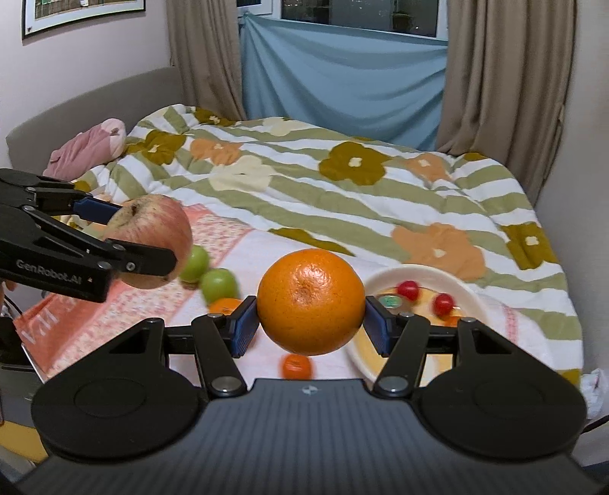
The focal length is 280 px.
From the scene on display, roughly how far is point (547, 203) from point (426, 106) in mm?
807

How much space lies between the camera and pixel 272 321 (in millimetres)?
122

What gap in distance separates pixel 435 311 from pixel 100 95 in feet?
4.86

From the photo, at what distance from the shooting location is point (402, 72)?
1.23 meters

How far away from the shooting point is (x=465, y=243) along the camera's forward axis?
72.0cm

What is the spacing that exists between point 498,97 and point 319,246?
1.00 metres

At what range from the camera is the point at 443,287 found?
36.8 centimetres

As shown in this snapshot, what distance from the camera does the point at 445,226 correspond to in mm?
781

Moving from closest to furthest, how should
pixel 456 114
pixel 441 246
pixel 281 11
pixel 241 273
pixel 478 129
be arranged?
pixel 241 273, pixel 441 246, pixel 478 129, pixel 456 114, pixel 281 11

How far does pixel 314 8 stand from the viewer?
46.43 inches

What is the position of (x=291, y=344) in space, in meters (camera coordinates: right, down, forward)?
(-0.008, 0.049, 0.120)

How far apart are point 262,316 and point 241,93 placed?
5.449 feet

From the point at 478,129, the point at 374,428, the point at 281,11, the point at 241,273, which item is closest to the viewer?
the point at 374,428

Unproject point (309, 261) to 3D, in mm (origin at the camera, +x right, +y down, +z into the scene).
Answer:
(0, 12, 132)

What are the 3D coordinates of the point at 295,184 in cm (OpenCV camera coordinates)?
(-4.3, -16.6, 91.8)

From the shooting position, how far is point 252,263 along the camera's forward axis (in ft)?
1.40

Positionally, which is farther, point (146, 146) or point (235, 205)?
point (146, 146)

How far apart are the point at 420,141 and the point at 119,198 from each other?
145.5 cm

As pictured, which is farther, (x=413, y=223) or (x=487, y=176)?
(x=487, y=176)

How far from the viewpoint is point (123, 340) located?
7.0 centimetres

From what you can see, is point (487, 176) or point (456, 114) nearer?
point (487, 176)

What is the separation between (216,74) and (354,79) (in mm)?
770

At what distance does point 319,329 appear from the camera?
116 mm
